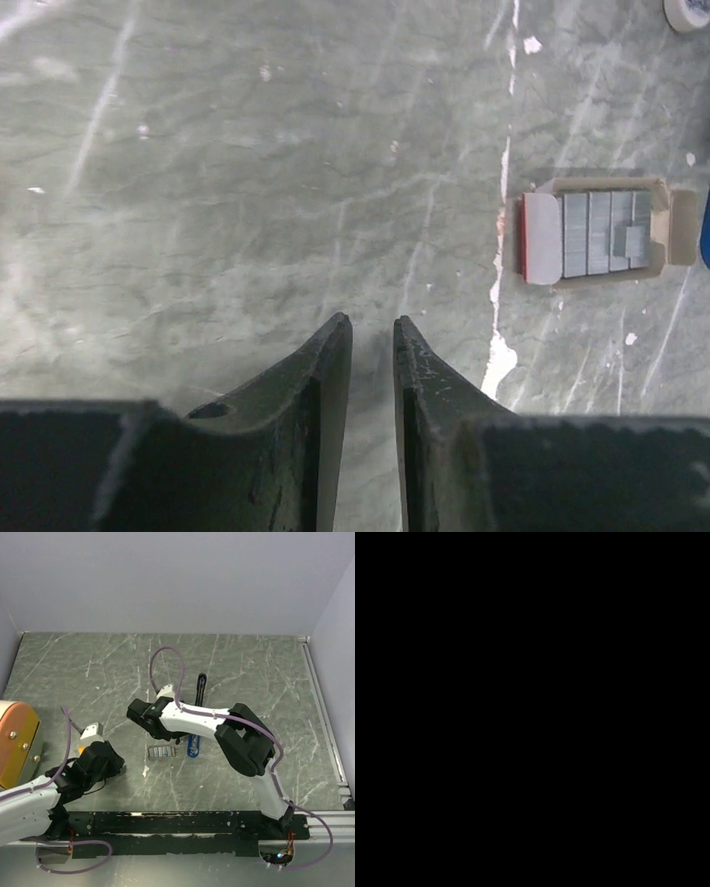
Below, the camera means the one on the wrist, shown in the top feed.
closer to camera (pixel (454, 267) vs pixel (667, 148)):
pixel (454, 267)
distance between the staples at (592, 232) and pixel (667, 148):
2.7 in
pixel (134, 203) distance to camera:
5.3 in
farther target (pixel (249, 201), the staples at (592, 232)):
the staples at (592, 232)
pixel (204, 365) depth from viewpoint:
5.7 in
direct distance pixel (72, 241)–pixel (667, 53):
9.9 in
